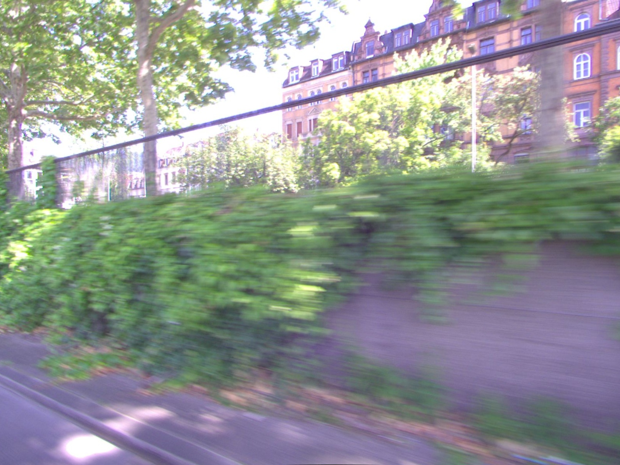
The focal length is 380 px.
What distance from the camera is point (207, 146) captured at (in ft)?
14.7

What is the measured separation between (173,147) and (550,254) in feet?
13.8

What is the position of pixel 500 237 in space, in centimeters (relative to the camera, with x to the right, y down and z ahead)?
(120, 3, 233)

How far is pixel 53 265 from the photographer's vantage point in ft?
18.6

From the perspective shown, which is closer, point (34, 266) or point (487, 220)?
point (487, 220)

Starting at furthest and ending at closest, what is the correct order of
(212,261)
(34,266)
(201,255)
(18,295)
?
(18,295) > (34,266) > (201,255) > (212,261)

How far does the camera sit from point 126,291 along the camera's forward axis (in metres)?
4.28

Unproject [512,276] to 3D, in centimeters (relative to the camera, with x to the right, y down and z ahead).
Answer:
(128, 26, 232)

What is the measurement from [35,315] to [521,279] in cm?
636

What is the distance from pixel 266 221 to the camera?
3.25m

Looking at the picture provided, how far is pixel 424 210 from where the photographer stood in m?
2.55

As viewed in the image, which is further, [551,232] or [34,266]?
[34,266]

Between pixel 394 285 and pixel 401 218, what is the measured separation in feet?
1.81

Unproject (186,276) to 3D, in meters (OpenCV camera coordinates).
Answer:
(-1.21, 0.42, 3.81)

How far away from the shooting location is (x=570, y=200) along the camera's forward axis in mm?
2173

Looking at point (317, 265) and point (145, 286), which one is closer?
point (317, 265)

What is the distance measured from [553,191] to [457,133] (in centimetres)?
85

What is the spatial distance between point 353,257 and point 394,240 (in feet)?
1.43

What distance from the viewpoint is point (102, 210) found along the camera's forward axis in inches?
200

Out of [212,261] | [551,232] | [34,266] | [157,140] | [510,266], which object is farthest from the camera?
[34,266]

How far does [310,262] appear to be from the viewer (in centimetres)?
277

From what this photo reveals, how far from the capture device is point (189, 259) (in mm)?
3861

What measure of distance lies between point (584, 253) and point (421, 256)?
39.2 inches
